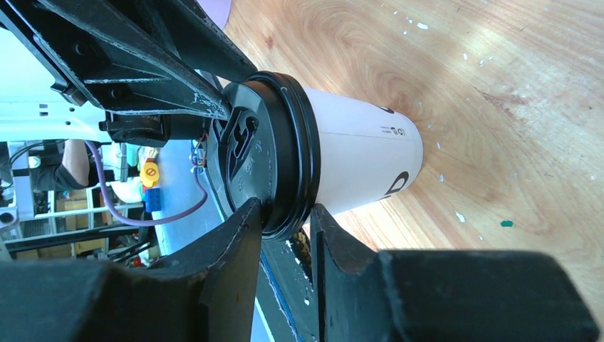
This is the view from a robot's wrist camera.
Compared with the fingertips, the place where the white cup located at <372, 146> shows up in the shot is higher.
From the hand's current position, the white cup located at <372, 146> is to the right.
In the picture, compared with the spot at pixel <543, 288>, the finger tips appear higher.
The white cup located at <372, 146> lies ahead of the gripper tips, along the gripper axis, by 3 centimeters.
